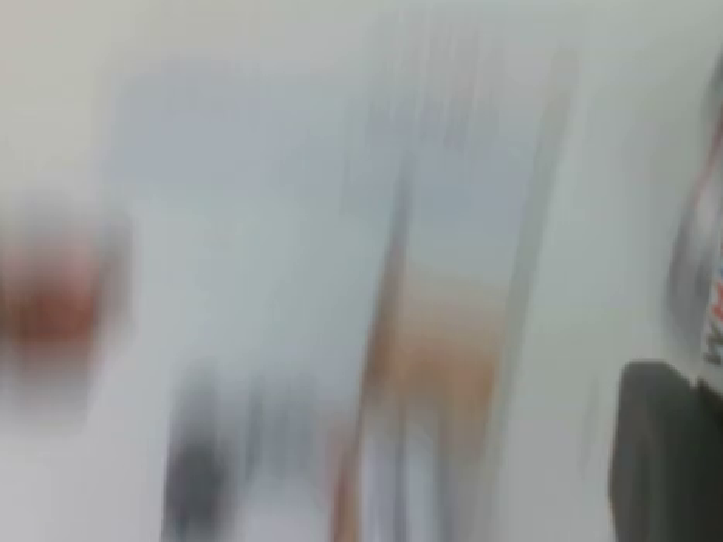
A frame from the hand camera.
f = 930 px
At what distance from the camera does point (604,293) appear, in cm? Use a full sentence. The camera sees point (604,293) at a depth of 40.3 cm.
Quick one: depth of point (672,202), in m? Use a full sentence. Relative to the camera, point (672,202) sits at a depth of 0.424 m.
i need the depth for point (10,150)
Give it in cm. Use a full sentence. Point (10,150) is at a depth of 48.6 cm.
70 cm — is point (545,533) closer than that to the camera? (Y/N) Y
